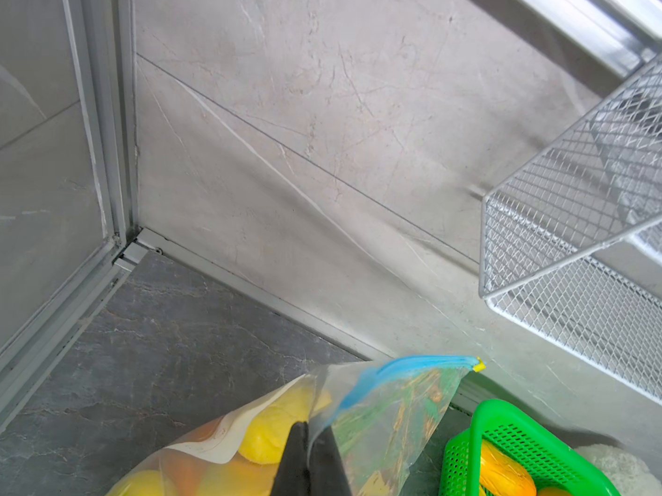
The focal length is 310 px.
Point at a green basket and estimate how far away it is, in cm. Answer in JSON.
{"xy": [555, 466], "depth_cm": 44.2}
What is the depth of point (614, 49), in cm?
17.7
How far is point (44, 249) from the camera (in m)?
0.34
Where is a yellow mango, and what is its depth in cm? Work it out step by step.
Location: (505, 478)
Endpoints: (491, 492), (515, 461)
Size in the image = sqrt((515 - 491)^2 + (492 - 461)^2) = 39 px
Physical size ≈ 5.1 cm
Distance = focal length * physical size / size in the image = 310 * 5.1 / 39 = 40.5 cm
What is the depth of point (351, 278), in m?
0.42
